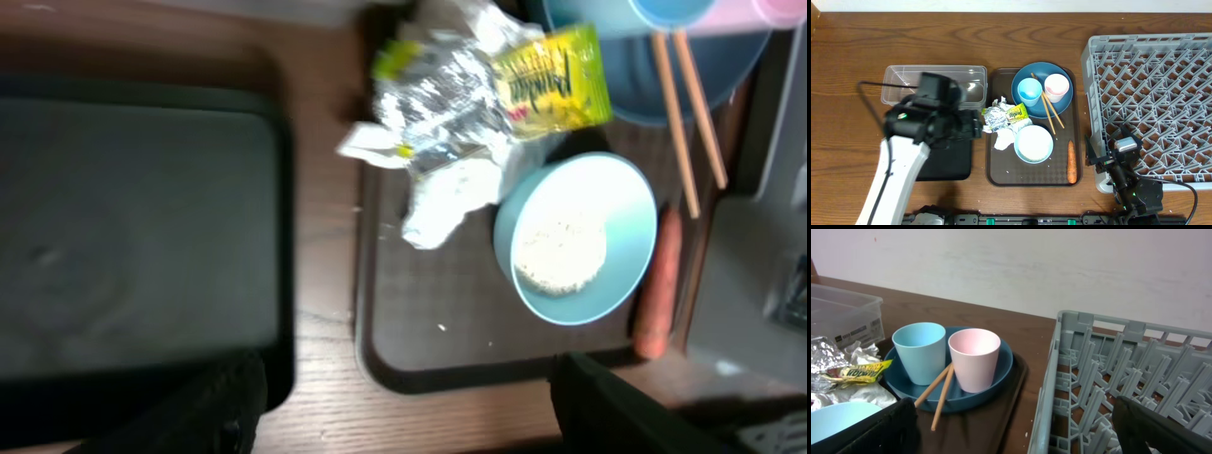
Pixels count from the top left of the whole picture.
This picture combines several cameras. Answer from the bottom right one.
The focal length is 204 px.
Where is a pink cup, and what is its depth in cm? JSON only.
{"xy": [973, 359], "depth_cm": 26.7}
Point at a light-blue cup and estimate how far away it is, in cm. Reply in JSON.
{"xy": [919, 351], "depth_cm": 27.6}
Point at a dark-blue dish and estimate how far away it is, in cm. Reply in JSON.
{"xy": [1002, 363], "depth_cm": 36.1}
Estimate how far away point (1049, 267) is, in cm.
54.1
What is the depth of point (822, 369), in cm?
27.3
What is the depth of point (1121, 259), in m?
0.481
